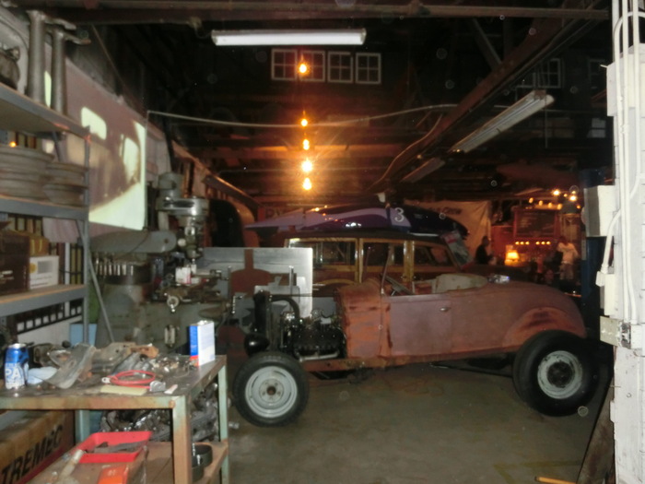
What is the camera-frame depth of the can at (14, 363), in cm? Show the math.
Edges: (16, 343), (16, 389)
True size across the line of sight ≈ 15.4 cm
Apparent size = 389 − 343 = 46 px
Focal length ≈ 450 px
Distance = focal length × true size / apparent size = 450 × 15.4 / 46 = 150.7 cm
